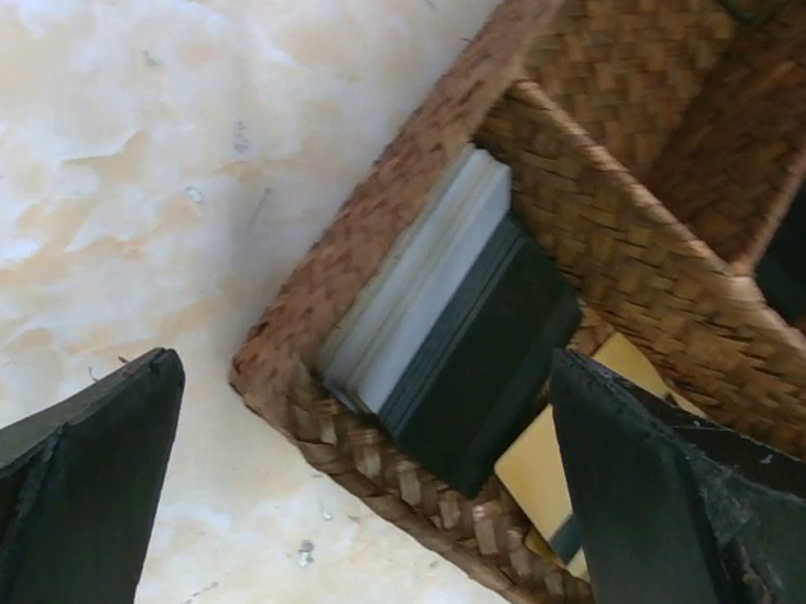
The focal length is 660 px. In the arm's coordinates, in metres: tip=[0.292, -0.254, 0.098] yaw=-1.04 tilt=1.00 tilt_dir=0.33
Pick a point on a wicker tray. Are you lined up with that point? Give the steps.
Wicker tray: at (677, 57)
Where the gripper would land if lowered straight down: (292, 359)
Error right in the image ≈ 0.166 m
Error up in the image ≈ 0.130 m
Image right, in the arm's axes = (cos(yaw), sin(yaw)) = (cos(-1.04), sin(-1.04)) = (0.506, -0.862)
Image up, in the arm's axes = (-sin(yaw), cos(yaw)) = (0.862, 0.506)
Move = error right × image right + error up × image up = 0.166 × (0.506, -0.862) + 0.130 × (0.862, 0.506) = (0.196, -0.077) m
Goal = tip + move = (0.292, -0.254) + (0.196, -0.077) = (0.488, -0.331) m
Length of the move = √(0.196² + (-0.077)²) = 0.211 m
Lined up (within 0.02 m)? 0.211 ≥ 0.02, so no
